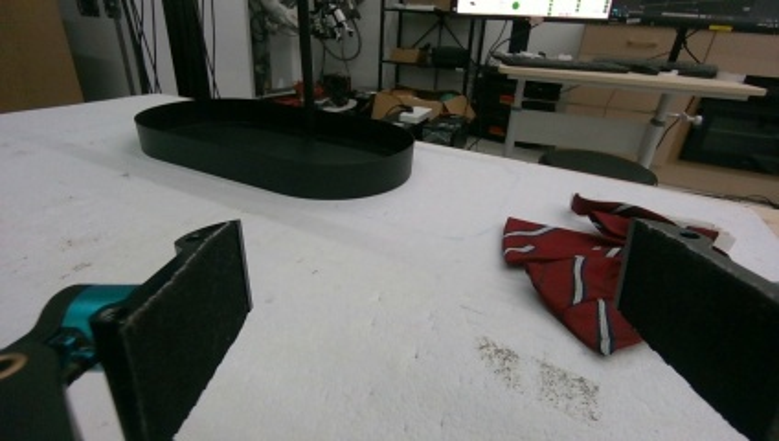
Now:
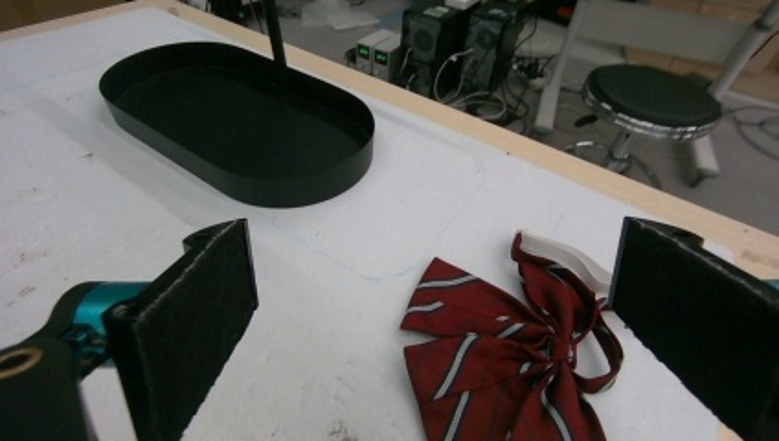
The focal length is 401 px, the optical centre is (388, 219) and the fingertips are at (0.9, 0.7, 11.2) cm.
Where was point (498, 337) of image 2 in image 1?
[606, 257]
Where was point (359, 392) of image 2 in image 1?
[489, 315]
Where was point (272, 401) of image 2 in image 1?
[402, 329]
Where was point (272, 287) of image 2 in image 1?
[359, 250]
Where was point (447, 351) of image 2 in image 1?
[565, 270]
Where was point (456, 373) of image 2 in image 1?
[583, 285]
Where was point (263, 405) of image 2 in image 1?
[393, 333]
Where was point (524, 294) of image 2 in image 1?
[603, 233]
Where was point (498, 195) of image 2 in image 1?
[537, 184]
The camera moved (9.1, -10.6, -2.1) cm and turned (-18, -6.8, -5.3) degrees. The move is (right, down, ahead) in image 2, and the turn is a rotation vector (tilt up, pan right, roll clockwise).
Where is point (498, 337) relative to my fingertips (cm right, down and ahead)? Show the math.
In image 1: (606, 257)
Lens distortion: small
Without the rotation = (606, 257) rotated by (18, 6.8, 5.3) degrees = (677, 152)
Disparity in y = 152 − 337 = -185 px
Pixels from centre = 152 − 219 = -67 px
Depth = (focal length × move down − pixels from centre × move ahead) ÷ disparity = (401 × (-10.6) − (-67) × (-2.1)) ÷ (-185) = (-4250.6 − 140.7) ÷ (-185) = -4391.3 ÷ (-185) = 23.7 cm
Right of the camera = (x − centre x) × depth ÷ focal length = (498 − 388) × 23.7 ÷ 401 = 6.5 cm
Down from the camera = (y − centre y) × depth ÷ focal length = (337 − 219) × 23.7 ÷ 401 = 7.0 cm
Offset = (right, down, depth) − fingertips = (6.5, 7.0, 23.7) − (0.9, 0.7, 11.2) = (5.6, 6.3, 12.5) cm
Would the fingertips close on that exact spot? no
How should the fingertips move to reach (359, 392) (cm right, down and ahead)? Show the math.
In image 1: (489, 315)
Lens distortion: small
Without the rotation = (489, 315) rotated by (18, 6.8, 5.3) degrees = (534, 200)
Disparity in y = 200 − 392 = -192 px
Pixels from centre = 200 − 219 = -19 px
Depth = (focal length × move down − pixels from centre × move ahead) ÷ disparity = (401 × (-10.6) − (-19) × (-2.1)) ÷ (-192) = (-4250.6 − 39.9) ÷ (-192) = -4290.5 ÷ (-192) = 22.3 cm
Right of the camera = (x − centre x) × depth ÷ focal length = (359 − 388) × 22.3 ÷ 401 = -1.6 cm
Down from the camera = (y − centre y) × depth ÷ focal length = (392 − 219) × 22.3 ÷ 401 = 9.6 cm
Offset = (right, down, depth) − fingertips = (-1.6, 9.6, 22.3) − (0.9, 0.7, 11.2) = (-2.5, 8.9, 11.1) cm
Would the fingertips close on that exact spot? no
